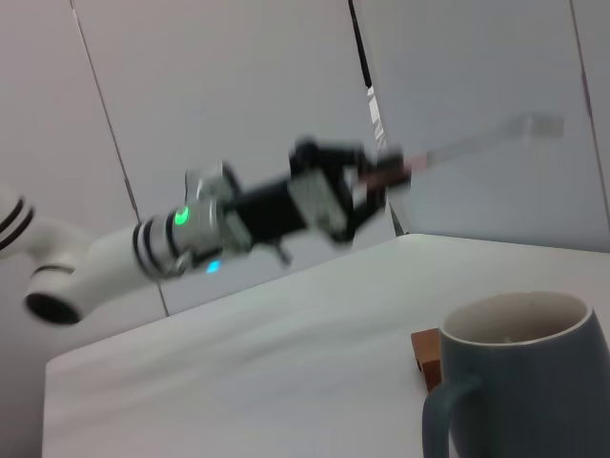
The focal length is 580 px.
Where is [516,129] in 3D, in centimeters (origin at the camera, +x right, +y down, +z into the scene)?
(25.9, -12.8, 73.6)

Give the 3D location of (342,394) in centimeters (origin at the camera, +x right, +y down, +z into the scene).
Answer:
(2.5, 13.4, 47.4)

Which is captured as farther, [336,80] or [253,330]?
[336,80]

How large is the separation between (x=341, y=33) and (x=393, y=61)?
0.333 ft

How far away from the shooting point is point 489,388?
28.0 cm

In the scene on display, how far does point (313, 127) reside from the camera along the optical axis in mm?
949

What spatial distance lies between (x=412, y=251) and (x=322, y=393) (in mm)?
454

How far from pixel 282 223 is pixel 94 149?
44.1 centimetres

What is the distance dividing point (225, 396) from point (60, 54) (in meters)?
0.549

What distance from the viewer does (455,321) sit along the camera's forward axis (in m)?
0.326

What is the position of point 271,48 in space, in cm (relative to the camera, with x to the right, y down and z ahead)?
(-6.4, -28.7, 91.3)

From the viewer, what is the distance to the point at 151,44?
0.844m

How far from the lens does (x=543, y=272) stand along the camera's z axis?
0.653 meters

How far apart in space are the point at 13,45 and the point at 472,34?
1.996ft

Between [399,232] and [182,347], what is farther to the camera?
[399,232]

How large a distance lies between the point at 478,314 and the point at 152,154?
639mm

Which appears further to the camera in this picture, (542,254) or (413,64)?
(413,64)

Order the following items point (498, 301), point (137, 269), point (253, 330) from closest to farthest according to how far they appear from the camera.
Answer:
point (498, 301), point (137, 269), point (253, 330)

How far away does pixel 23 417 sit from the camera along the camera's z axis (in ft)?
2.677

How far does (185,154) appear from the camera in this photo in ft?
2.866

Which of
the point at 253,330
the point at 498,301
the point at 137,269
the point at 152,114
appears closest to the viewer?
the point at 498,301

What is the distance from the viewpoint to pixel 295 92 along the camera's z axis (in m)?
0.933

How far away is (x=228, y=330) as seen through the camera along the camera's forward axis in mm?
722
